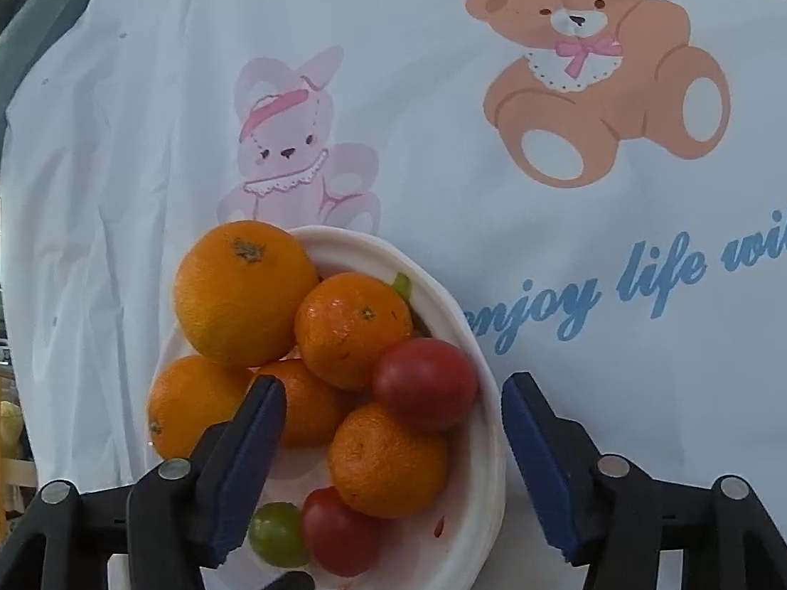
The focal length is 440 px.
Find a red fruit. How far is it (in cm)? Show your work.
Pixel: (424, 380)
Edge pixels: (379, 359), (471, 405)
Size in the image = √((471 - 379)² + (405 - 359)²) = 103 px
Real size ≈ 3.3 cm
Depth = focal length · real size / size in the image = 440 · 3.3 / 103 = 14.1 cm
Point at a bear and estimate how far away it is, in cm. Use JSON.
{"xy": [606, 69], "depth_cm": 15.0}
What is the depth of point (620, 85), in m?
0.146
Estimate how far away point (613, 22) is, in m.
0.152
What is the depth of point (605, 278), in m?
0.137
